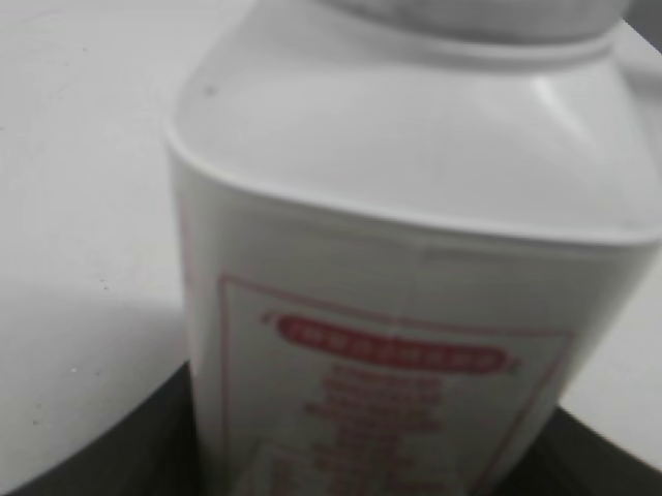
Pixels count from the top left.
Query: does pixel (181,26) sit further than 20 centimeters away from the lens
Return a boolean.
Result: True
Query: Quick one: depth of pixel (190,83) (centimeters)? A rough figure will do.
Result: 26
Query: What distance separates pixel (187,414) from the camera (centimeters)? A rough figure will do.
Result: 8
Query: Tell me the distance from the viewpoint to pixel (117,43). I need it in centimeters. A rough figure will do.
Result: 28
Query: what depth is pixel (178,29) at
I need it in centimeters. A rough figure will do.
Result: 31
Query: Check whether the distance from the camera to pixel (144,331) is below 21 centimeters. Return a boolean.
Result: True
